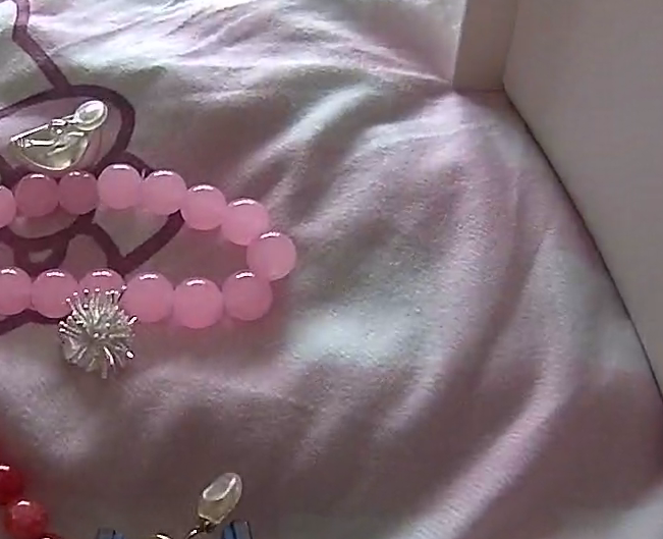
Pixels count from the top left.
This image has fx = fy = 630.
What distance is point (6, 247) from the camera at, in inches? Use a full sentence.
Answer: The estimated depth of point (6, 247) from the camera is 5.8in.
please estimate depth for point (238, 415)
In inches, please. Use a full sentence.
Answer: The distance between the lens and point (238, 415) is 5.2in.
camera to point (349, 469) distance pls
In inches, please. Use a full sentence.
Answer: From the viewpoint of this photo, point (349, 469) is 5.1in away.
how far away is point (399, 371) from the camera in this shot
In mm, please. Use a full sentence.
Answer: The distance between the lens and point (399, 371) is 144mm.
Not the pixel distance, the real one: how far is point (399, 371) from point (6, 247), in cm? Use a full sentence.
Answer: The distance separating point (399, 371) and point (6, 247) is roughly 10.4cm.
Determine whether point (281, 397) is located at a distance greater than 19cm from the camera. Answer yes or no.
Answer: No
